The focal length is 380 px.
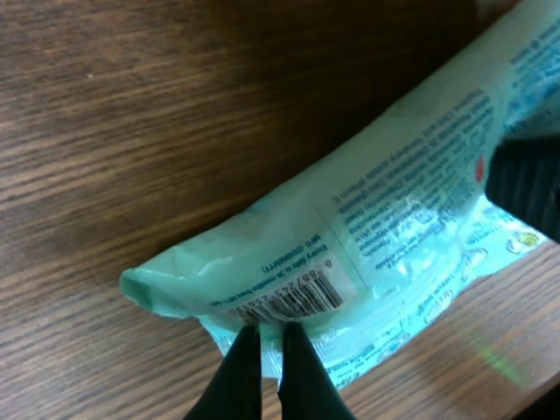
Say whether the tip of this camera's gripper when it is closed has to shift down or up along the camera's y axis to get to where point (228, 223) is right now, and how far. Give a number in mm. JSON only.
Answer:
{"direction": "up", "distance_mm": 31}

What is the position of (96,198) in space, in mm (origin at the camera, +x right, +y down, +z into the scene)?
(-39, -2, 80)

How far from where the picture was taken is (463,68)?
86mm

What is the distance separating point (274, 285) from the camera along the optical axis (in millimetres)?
84

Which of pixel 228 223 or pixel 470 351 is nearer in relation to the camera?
pixel 228 223

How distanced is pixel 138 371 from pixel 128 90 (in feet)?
0.249

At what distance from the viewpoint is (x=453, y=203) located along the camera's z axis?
0.092 m

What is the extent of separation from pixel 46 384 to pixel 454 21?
0.474ft

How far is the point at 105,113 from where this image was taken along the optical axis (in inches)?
2.93

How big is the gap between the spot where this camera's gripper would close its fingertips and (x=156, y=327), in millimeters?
32

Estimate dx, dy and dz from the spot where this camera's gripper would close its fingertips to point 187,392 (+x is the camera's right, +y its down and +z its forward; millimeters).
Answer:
(-27, 23, 22)

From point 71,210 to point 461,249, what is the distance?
0.333 ft

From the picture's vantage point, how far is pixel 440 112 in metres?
0.083

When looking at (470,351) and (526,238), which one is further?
(470,351)

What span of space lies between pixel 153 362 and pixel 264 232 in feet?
0.183

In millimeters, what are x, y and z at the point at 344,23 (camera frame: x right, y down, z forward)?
(15, -44, 90)

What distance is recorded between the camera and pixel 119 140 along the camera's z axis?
78mm

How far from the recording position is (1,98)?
66 millimetres

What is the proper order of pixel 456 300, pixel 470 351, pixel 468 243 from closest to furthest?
pixel 468 243 → pixel 456 300 → pixel 470 351

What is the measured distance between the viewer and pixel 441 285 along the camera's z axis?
0.360 feet

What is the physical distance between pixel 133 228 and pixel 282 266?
0.117 ft

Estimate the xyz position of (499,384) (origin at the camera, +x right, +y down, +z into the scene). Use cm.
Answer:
(14.1, 11.2, 24.2)

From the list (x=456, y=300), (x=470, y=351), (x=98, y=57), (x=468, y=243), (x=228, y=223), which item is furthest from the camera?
(x=470, y=351)

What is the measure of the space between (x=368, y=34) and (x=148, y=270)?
7.7cm

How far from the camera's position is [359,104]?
102mm

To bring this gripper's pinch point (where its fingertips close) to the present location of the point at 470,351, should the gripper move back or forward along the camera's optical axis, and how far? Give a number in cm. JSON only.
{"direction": "forward", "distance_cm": 10.5}

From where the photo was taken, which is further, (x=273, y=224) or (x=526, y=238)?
(x=526, y=238)
